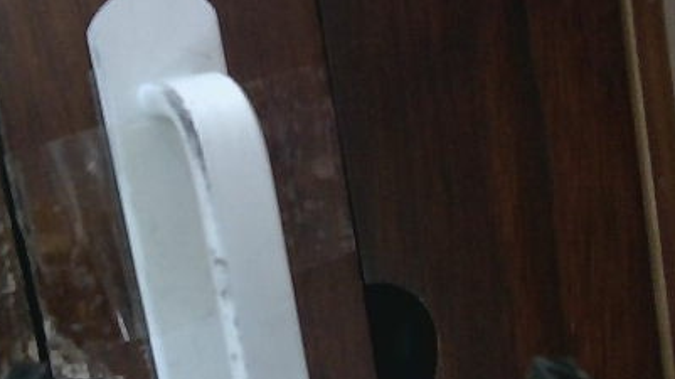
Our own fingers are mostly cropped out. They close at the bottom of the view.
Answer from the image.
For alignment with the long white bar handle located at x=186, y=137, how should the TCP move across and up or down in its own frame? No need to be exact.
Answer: Left 20 millimeters and up 46 millimeters.
